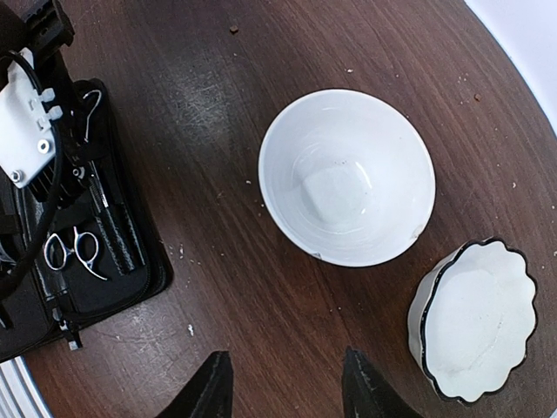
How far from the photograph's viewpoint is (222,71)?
9.92 inches

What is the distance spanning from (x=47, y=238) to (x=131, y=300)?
0.320 ft

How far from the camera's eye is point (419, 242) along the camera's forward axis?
238 mm

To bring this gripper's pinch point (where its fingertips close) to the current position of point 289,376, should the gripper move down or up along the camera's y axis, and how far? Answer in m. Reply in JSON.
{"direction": "down", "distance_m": 0.078}

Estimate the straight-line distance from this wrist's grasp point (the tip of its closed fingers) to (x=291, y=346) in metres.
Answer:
0.130

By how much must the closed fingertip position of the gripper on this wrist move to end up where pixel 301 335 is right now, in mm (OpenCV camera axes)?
(13, 45, 121)

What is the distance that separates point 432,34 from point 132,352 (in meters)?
0.465

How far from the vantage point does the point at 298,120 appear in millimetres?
189

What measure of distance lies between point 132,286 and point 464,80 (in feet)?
1.315

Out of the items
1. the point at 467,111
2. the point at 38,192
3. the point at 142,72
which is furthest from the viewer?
the point at 467,111

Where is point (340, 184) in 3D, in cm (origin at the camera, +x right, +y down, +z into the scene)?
(4.6, -1.8, 23.1)

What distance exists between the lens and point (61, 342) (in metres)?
0.189

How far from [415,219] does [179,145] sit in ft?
0.624

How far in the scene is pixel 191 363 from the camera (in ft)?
0.659

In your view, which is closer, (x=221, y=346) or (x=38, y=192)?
(x=38, y=192)

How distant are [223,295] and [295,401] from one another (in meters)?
0.105

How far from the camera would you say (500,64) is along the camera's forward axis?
0.305 m

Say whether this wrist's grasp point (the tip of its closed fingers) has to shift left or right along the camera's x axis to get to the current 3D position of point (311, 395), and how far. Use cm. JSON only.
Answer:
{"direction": "right", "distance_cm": 2.1}

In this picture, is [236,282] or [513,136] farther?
[513,136]

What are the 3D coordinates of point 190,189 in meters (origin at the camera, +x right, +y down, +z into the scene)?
(-0.074, -0.014, 0.227)

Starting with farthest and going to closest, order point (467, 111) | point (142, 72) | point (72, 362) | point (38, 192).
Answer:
point (467, 111) → point (142, 72) → point (72, 362) → point (38, 192)

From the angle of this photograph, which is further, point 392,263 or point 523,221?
point 523,221

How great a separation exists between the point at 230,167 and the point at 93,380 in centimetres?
22.1

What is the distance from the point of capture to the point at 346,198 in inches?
9.03

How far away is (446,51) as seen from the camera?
291 millimetres

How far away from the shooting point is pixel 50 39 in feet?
0.367

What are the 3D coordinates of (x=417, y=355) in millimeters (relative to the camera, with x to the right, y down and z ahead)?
(104, 114, 192)
